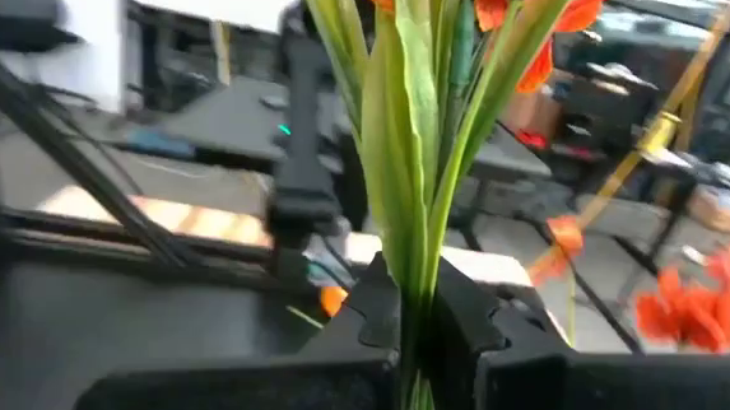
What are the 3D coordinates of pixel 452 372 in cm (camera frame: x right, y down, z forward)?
(1.5, 2.9, 7.1)

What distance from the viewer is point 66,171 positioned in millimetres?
491

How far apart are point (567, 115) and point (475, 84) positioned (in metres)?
2.360

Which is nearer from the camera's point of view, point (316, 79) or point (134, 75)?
point (316, 79)

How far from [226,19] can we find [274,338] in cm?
293.2

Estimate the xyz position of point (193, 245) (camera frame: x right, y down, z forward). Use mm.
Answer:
(-240, 56, 586)

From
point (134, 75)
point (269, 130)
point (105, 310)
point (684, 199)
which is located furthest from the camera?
point (134, 75)

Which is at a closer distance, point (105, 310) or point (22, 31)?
point (105, 310)

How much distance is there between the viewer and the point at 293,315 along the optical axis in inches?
20.66

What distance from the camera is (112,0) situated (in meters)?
2.876

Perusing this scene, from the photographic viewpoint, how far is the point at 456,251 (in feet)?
2.512

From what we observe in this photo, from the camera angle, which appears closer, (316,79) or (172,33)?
(316,79)

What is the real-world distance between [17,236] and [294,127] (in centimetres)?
37.1

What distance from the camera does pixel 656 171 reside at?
2.330 meters

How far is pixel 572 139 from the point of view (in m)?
2.225

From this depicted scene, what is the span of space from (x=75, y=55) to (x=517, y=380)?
3844 millimetres

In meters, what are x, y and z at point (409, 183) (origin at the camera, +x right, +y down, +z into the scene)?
(0.009, -0.004, 0.087)

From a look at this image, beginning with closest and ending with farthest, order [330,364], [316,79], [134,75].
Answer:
[330,364] < [316,79] < [134,75]

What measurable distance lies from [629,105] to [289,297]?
2.178 m

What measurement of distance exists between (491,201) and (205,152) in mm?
2630

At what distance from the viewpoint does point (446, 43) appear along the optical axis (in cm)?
8.5

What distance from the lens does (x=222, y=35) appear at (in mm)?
3024

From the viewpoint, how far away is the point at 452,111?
0.087 m
